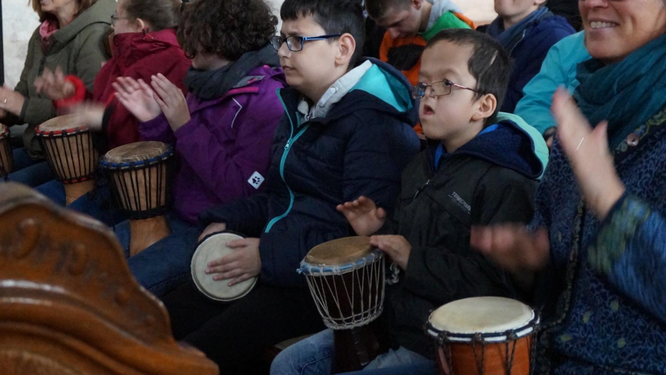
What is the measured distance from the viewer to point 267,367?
2999 millimetres

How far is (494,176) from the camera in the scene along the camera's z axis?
2149 mm

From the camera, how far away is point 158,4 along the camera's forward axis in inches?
153

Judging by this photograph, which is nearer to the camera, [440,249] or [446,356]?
[446,356]

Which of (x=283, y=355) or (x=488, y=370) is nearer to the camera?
(x=488, y=370)

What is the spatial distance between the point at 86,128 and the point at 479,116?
2.27m

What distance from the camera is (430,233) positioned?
7.37 ft

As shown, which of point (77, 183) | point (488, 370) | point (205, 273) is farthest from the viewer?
point (77, 183)

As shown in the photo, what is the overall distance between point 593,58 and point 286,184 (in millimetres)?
1279

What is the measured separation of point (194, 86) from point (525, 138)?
1549mm

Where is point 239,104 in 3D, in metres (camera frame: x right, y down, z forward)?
(-0.36, -0.32, 3.18)

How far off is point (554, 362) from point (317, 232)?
42.3 inches

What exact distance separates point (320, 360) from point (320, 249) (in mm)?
343

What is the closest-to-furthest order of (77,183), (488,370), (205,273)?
(488,370)
(205,273)
(77,183)

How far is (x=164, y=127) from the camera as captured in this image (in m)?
3.48

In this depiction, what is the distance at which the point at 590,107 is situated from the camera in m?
1.80

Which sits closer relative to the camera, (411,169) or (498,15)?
(411,169)

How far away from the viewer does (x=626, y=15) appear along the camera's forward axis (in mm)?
1711

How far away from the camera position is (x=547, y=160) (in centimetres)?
225

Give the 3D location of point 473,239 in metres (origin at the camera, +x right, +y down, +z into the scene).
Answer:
(0.33, 0.12, 1.91)

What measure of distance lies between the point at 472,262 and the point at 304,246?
745mm

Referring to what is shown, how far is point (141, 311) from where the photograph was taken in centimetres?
88

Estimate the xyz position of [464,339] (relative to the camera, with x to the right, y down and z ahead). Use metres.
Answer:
(0.28, 0.32, 1.73)
